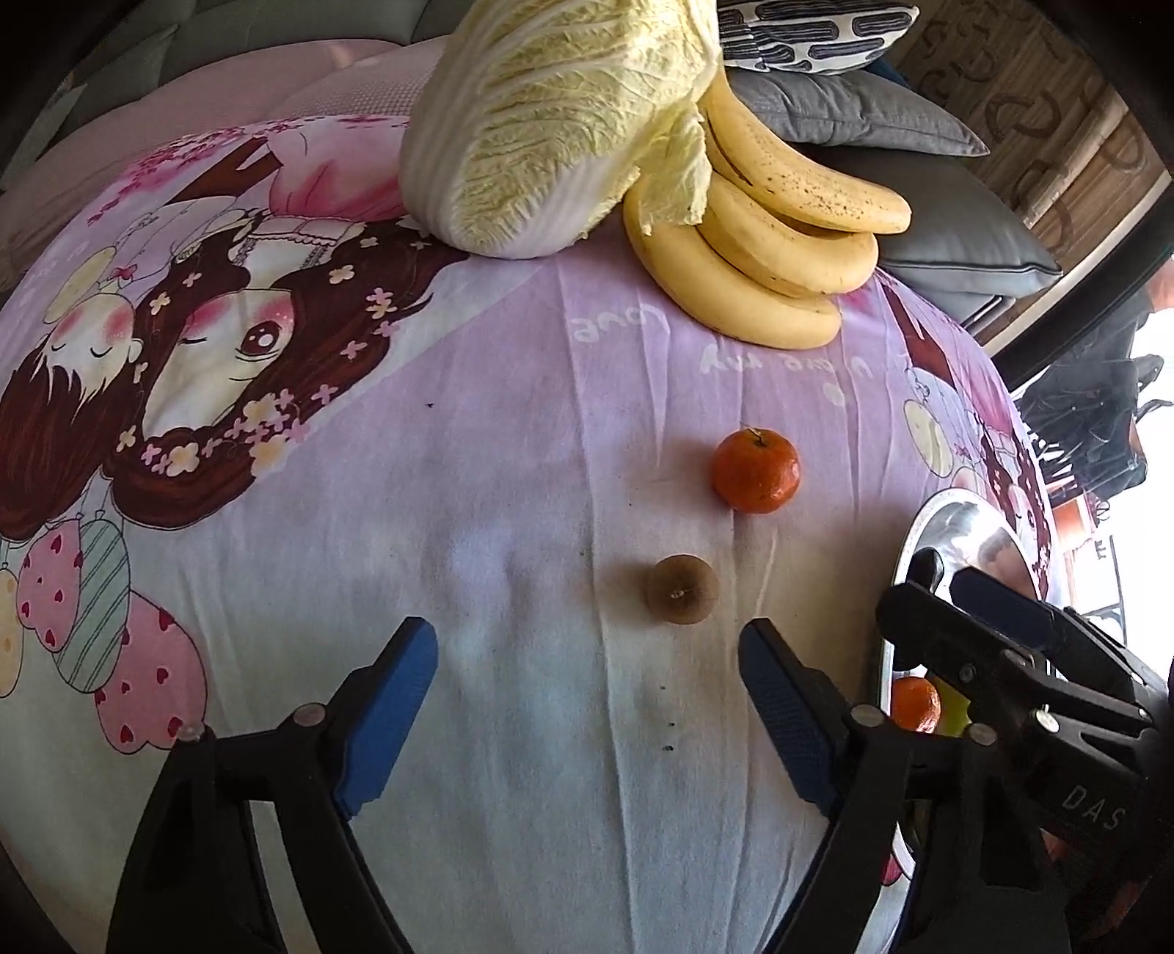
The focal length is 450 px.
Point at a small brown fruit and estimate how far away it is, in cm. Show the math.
Location: (682, 584)
Endpoints: (682, 554), (682, 624)
Span in pixels = 624 - 554 = 70 px
Real span ~ 2.4 cm
Depth = focal length * real span / span in pixels = 450 * 2.4 / 70 = 15.4 cm
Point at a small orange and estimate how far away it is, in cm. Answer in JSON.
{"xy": [756, 475], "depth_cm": 16.5}
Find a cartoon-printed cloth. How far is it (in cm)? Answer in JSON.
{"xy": [287, 425], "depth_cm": 14.3}
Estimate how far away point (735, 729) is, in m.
0.146
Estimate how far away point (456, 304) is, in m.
0.181
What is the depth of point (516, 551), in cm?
15.1
